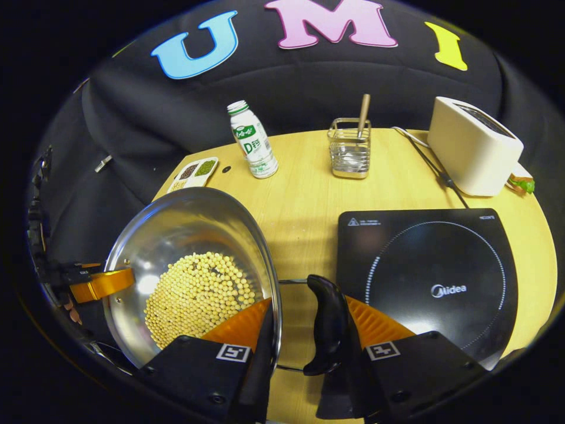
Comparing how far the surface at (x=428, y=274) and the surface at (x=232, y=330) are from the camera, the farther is the surface at (x=428, y=274).
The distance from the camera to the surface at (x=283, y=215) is 34.8cm.
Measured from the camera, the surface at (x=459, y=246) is 16.1cm away.
